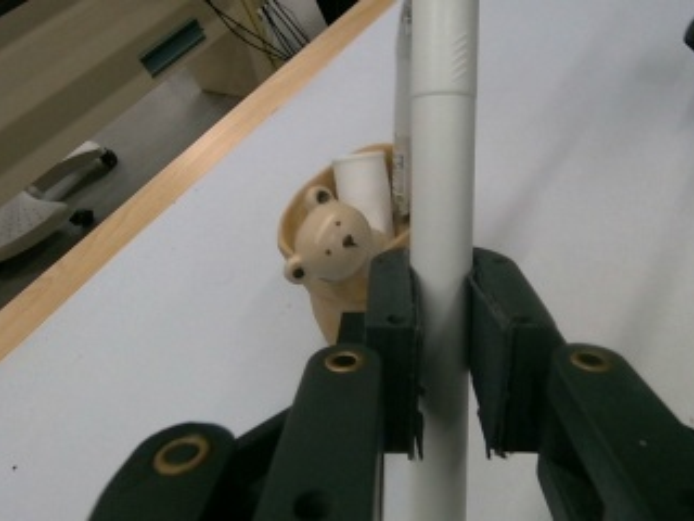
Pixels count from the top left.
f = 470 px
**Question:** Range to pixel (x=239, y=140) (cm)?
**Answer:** approximately 47.6 cm

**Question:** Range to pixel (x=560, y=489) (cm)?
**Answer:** approximately 6.8 cm

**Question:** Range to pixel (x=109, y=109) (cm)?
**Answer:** approximately 135.1 cm

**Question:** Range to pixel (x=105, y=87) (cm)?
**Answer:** approximately 132.4 cm

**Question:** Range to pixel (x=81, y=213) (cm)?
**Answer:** approximately 166.4 cm

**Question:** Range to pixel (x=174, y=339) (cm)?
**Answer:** approximately 30.3 cm

